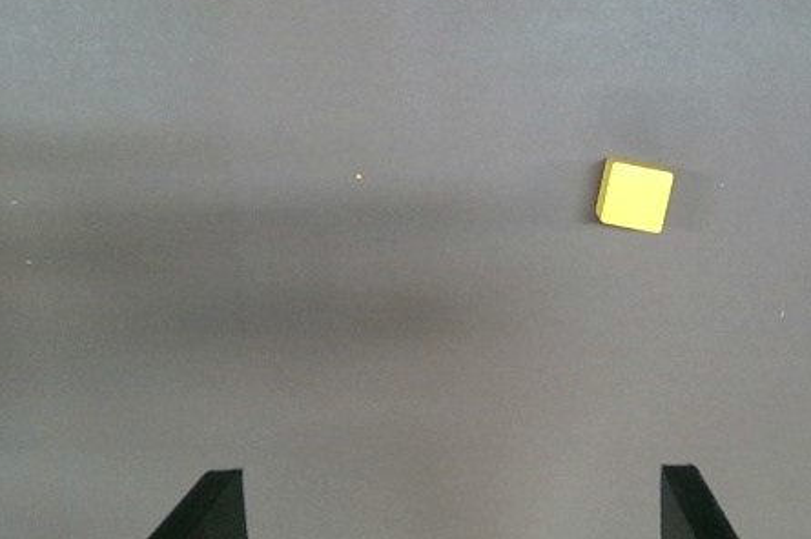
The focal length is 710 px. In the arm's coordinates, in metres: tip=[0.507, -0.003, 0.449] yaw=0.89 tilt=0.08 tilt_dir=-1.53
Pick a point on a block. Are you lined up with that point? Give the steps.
Block: pixel (636, 195)
Where the gripper would land: (512, 204)
Error right in the picture ≈ 0.101 m
Error up in the picture ≈ 0.012 m
Picture right, in the arm's axes = (cos(yaw), sin(yaw)) = (cos(0.89), sin(0.89)) = (0.629, 0.777)
Picture up, in the arm's axes = (-sin(yaw), cos(yaw)) = (-0.777, 0.629)
Move = error right × picture right + error up × picture up = 0.101 × (0.629, 0.777) + 0.012 × (-0.777, 0.629) = (0.054, 0.086) m
Target = tip + move = (0.507, -0.003) + (0.054, 0.086) = (0.561, 0.083) m
Length of the move = √(0.054² + 0.086²) = 0.102 m
Lined up (within 0.02 m)? 0.102 ≥ 0.02, so no
